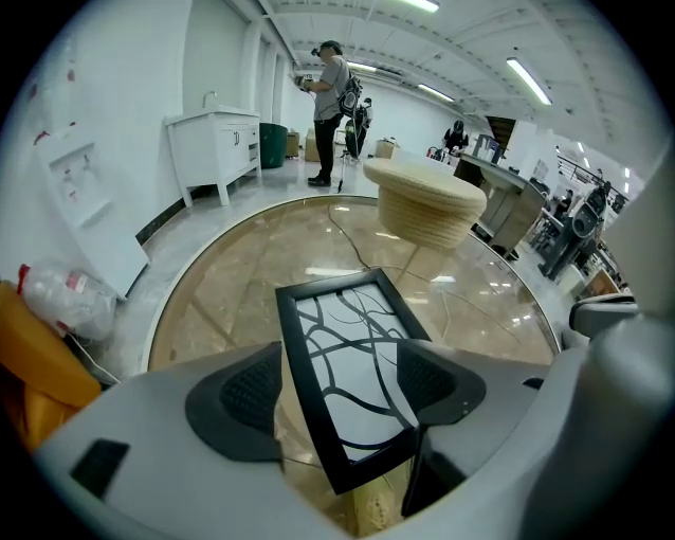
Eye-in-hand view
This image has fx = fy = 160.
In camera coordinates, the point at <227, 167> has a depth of 1.08 m.
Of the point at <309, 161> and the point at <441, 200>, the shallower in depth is the point at <441, 200>.
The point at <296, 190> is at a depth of 1.58 m.
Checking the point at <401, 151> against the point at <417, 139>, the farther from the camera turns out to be the point at <417, 139>.
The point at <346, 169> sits 2.62 m from the camera.
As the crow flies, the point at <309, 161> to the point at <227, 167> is 2.22 m.
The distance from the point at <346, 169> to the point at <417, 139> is 3.88 m.
